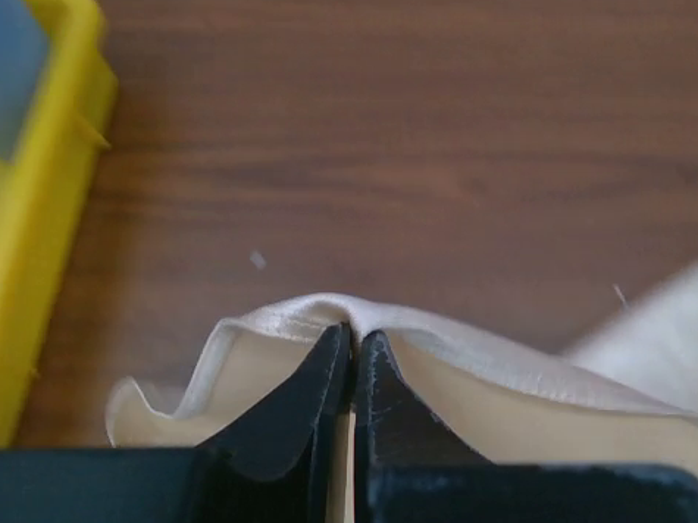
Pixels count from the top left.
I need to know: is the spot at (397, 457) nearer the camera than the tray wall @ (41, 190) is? yes
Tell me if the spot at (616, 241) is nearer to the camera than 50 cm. yes
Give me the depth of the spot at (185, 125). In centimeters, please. 32.7 cm
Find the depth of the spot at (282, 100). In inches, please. 12.9 in
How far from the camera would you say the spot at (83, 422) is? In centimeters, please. 28.7 cm
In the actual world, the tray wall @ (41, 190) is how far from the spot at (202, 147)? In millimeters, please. 84 mm
